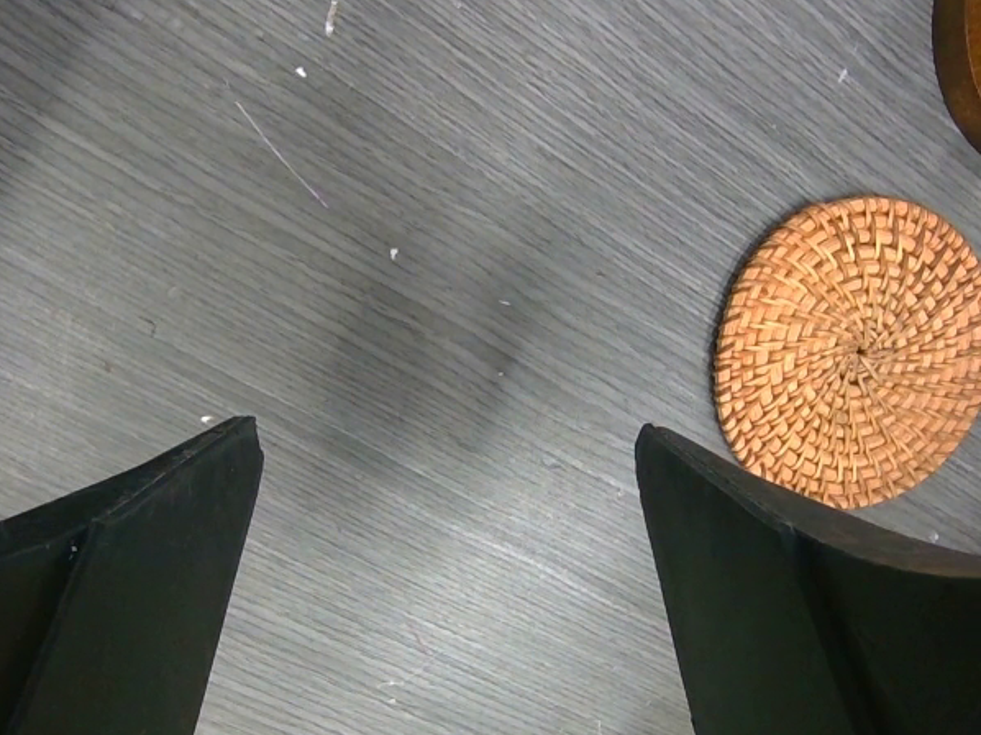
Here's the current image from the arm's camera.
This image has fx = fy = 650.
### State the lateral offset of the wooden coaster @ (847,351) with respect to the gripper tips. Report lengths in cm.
13.3 cm to the right

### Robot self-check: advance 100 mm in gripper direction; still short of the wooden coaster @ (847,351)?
no

